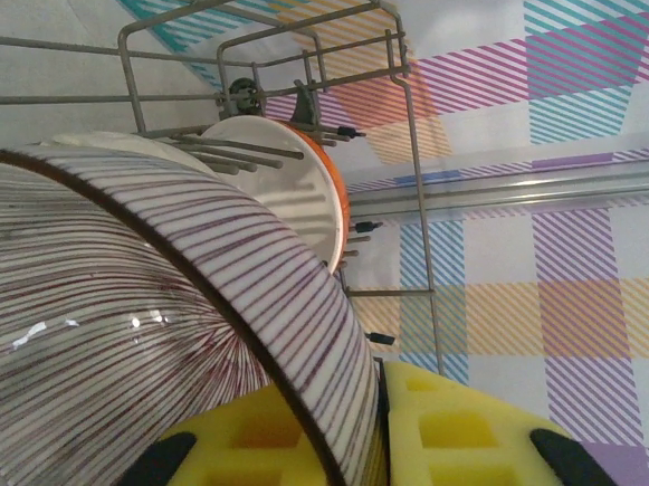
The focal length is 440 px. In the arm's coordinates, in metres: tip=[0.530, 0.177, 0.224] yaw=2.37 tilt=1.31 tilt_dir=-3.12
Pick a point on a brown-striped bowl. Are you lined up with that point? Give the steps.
Brown-striped bowl: at (169, 320)
Where the gripper would land if lowered vertically: (111, 380)
Error right in the picture: about 0.010 m
Error up in the picture: about 0.017 m
Picture right, in the arm's axes = (cos(yaw), sin(yaw)) = (cos(2.37), sin(2.37)) = (-0.717, 0.697)
Picture up, in the arm's axes = (-sin(yaw), cos(yaw)) = (-0.697, -0.717)
Move = error right * picture right + error up * picture up = 0.010 * (-0.717, 0.697) + 0.017 * (-0.697, -0.717) = (-0.019, -0.005) m
Target = tip + move = (0.530, 0.177) + (-0.019, -0.005) = (0.511, 0.172) m
Length of the move = sqrt((-0.019)^2 + (-0.005)^2) = 0.01965 m
Lined up (within 0.02 m)? 0.01965 < 0.02, so yes
